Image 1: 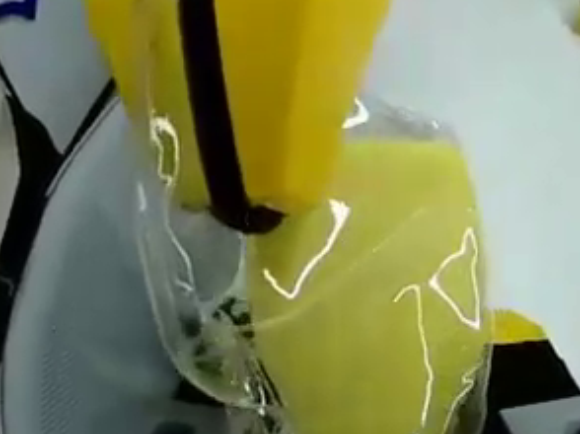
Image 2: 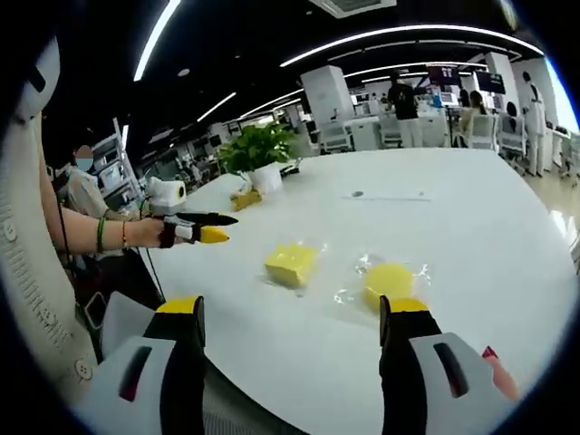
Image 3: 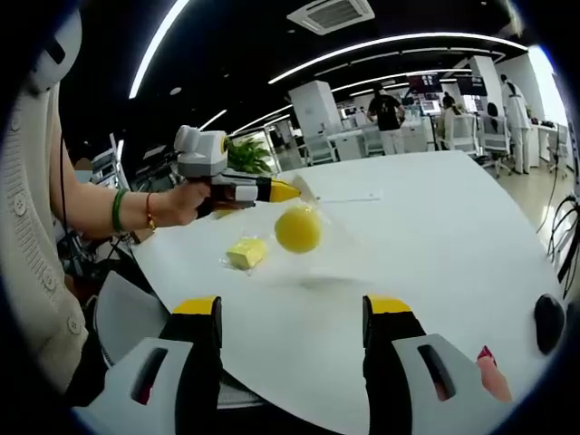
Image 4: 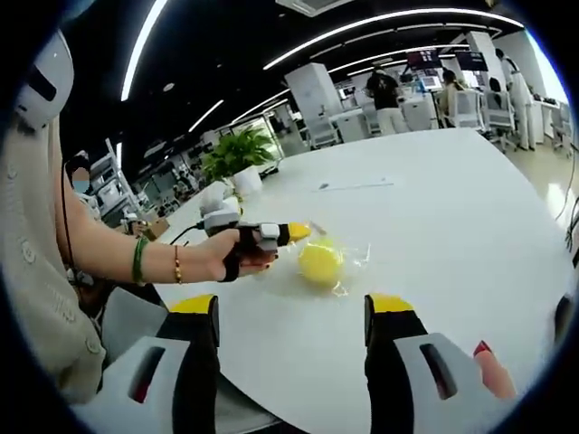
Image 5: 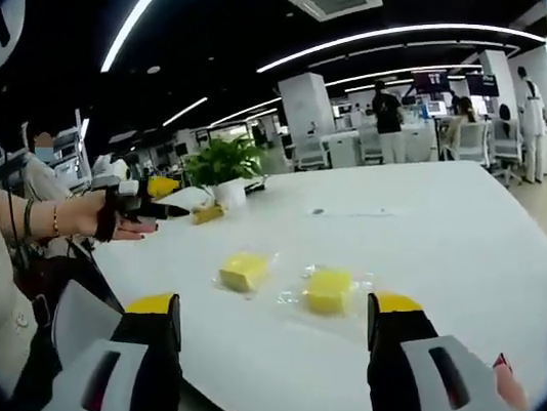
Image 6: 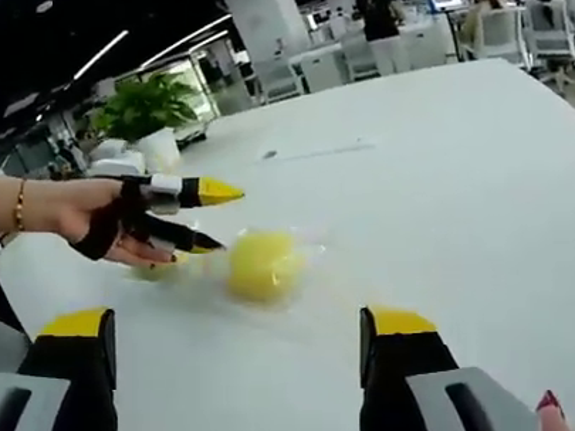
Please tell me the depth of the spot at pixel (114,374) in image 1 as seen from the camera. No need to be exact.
34 cm
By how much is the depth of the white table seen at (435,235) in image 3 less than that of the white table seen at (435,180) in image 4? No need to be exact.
9 cm
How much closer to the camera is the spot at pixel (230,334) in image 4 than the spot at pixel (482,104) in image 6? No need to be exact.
23 cm
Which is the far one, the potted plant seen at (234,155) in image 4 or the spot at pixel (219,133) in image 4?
the spot at pixel (219,133) in image 4
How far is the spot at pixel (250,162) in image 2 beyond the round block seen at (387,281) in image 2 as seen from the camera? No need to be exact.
56 cm
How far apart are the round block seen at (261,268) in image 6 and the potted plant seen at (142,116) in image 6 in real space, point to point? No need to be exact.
74 cm
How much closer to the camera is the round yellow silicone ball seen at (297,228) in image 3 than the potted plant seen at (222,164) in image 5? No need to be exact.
56 cm
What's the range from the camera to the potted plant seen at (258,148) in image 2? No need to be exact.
75 cm
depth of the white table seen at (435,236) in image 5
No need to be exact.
38 cm
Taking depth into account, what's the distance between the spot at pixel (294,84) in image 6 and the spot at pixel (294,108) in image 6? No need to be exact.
252 cm
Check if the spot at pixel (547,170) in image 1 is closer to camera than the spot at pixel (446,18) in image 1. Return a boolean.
true
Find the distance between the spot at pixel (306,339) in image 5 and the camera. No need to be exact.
27 cm
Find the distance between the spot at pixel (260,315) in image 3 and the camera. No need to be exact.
30 cm
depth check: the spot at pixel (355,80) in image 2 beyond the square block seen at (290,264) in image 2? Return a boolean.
true
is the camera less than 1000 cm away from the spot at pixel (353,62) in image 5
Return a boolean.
true
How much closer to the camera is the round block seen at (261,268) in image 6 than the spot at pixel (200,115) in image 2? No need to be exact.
459 cm
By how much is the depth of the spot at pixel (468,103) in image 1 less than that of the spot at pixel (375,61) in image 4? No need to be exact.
386 cm
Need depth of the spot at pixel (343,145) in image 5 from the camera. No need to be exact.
308 cm
